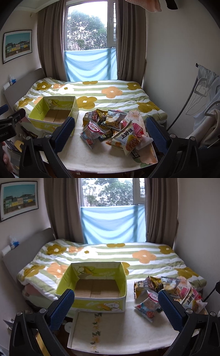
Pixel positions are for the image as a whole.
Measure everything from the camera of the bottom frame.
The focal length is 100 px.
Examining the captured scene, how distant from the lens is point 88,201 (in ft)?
4.558

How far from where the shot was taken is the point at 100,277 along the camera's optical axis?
61.4 centimetres

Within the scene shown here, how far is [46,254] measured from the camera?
3.759ft

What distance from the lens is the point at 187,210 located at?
84.8cm

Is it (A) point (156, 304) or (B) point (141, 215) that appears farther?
(B) point (141, 215)

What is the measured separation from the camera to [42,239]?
4.036 feet

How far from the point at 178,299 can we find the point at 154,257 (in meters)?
0.798

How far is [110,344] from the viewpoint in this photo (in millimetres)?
305

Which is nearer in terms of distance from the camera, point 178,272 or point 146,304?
point 146,304

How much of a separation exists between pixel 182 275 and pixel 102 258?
88.9cm

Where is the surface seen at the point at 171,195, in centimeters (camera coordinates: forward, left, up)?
(98.5, -91.4, 109.1)

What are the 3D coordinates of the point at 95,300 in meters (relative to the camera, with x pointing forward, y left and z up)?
(0.363, 0.054, -0.130)

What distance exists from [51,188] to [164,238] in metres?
2.097

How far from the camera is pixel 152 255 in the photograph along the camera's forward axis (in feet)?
3.759

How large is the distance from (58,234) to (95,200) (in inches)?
33.41

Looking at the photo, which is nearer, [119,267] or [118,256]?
[119,267]

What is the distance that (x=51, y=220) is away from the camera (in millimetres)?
1330
